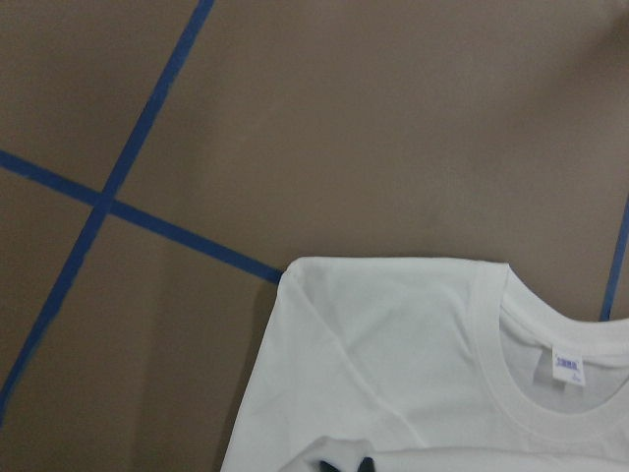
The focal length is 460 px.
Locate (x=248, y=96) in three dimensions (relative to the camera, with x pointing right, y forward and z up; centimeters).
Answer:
(-4.9, 33.6, 10.4)

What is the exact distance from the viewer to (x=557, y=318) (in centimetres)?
37.1

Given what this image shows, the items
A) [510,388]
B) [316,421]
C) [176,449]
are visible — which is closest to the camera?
[176,449]

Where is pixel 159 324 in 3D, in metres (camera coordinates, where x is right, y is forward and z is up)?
(-0.103, 0.302, -0.057)

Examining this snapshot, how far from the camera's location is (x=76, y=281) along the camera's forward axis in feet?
0.967

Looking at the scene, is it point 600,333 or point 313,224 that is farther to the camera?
point 600,333

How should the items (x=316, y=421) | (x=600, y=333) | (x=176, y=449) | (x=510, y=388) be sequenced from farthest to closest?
(x=600, y=333) > (x=510, y=388) > (x=316, y=421) > (x=176, y=449)

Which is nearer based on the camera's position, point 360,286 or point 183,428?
point 183,428

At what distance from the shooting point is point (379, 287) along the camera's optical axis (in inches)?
13.39

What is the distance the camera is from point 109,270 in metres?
0.300

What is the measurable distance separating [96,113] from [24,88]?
0.048 m

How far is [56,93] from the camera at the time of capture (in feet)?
1.004

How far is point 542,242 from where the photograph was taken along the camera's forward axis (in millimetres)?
378

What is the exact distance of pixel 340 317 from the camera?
33.0 cm

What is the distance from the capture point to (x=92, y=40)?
31.6 centimetres

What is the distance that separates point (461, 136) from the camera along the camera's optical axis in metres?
0.373

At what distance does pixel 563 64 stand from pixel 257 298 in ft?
1.114

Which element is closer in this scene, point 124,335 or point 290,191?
point 124,335

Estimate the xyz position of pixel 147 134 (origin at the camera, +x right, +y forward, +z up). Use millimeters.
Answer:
(-115, 316, 72)

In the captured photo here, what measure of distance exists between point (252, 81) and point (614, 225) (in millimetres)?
331

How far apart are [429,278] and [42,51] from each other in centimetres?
31.7

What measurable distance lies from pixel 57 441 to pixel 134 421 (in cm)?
4.5

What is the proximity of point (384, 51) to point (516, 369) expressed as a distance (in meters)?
0.271
